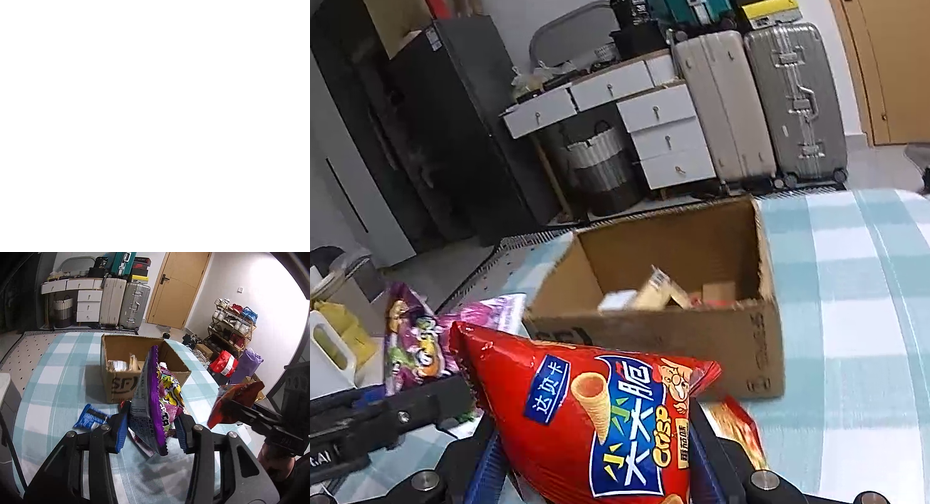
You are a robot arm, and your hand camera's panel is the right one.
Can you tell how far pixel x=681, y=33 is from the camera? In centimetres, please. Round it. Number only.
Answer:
154
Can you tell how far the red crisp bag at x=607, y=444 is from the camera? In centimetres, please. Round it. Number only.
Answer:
8
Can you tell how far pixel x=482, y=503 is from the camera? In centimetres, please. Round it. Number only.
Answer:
7
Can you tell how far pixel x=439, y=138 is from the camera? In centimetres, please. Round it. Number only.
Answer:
215
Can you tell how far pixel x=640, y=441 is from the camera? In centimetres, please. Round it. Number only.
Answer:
8
